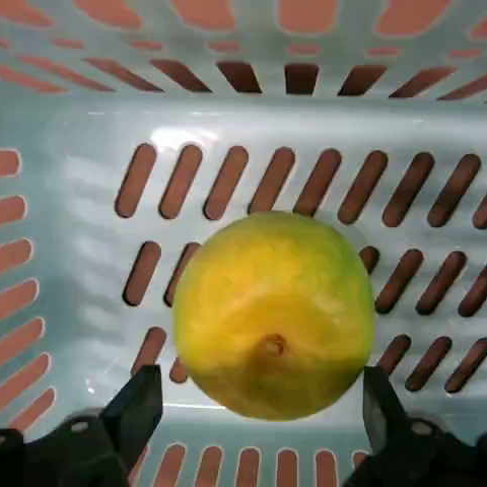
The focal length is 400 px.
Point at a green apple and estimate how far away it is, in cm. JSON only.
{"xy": [273, 315], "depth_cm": 12.8}
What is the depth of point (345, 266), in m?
0.143
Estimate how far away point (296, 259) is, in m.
0.134
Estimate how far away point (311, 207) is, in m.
0.191
